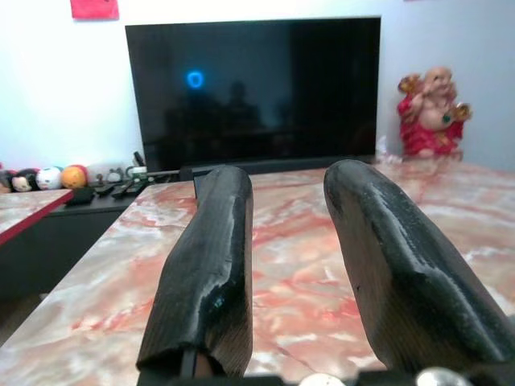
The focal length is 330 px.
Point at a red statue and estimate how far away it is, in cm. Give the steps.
Location: (434, 112)
Opposite edges: (397, 111), (470, 114)
Span in the image = √((470 - 397)² + (114 - 111)²) = 73 px
Actual span ≈ 31.2 cm
Depth = focal length · actual span / span in the image = 330 · 31.2 / 73 = 141.0 cm
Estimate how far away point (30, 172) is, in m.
1.50
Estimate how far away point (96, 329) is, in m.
0.32
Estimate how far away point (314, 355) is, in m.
0.27
